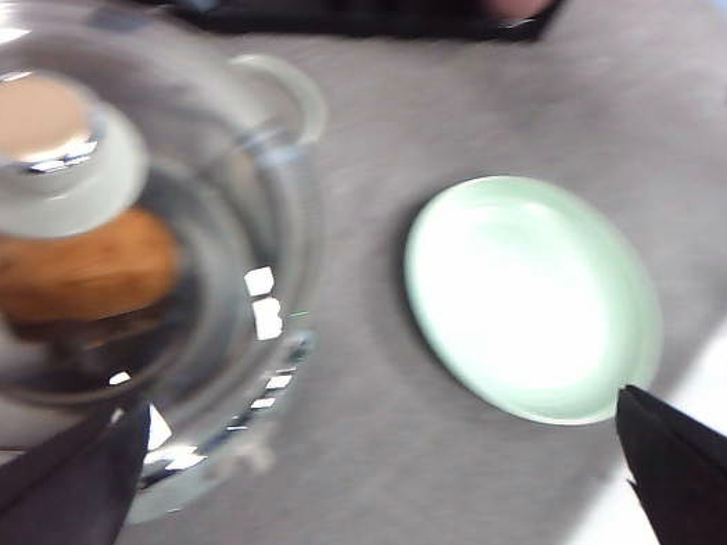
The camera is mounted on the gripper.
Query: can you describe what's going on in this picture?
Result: a pot with a clear lid sits on the left, with something orange-brown visible through it, and an empty light green dish is on the right. they're on a grey surface, and the dark tips of a gripper poke in at the lower corners. the picture is a bit blurry.
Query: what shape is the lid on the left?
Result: it's round, though part of it is cut off by the edge of the photo.
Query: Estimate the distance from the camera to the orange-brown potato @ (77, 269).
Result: 31.2cm
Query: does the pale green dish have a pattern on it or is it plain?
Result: it looks plain, with just a bright glare across the middle.
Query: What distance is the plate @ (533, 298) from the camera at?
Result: 50.0cm
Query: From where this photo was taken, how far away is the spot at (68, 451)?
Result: 8.6cm
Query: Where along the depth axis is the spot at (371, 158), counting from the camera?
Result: 52.0cm
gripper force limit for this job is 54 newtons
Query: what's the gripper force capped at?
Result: 54 newtons
